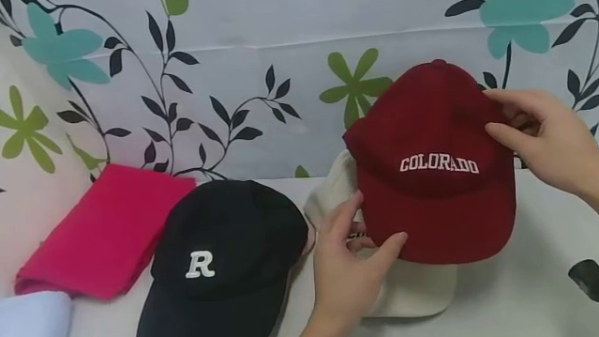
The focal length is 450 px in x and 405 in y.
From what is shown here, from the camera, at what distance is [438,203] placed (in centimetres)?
44.5

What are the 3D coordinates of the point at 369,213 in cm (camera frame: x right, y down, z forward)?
(7.5, 5.2, 48.1)

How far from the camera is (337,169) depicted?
1.893 feet

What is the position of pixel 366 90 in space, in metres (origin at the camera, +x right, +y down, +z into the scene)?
(0.090, -0.116, 0.591)

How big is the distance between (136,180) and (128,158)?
40mm

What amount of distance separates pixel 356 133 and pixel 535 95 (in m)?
0.188

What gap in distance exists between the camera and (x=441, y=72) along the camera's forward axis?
17.85 inches

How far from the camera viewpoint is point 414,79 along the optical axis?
1.494 ft

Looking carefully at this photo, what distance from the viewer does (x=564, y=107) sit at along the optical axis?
38.3 centimetres

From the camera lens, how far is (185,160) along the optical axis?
2.368 ft

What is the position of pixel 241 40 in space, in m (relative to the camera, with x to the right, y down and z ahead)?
(-0.072, -0.180, 0.563)

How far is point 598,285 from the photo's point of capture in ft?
1.241

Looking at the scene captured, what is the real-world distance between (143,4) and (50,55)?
15.6 centimetres

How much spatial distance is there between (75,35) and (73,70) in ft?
0.183

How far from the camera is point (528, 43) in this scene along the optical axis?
53.2 cm

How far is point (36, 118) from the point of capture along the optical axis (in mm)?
639

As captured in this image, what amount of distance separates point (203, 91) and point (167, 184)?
19.3 cm

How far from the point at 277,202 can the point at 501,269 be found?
287 mm
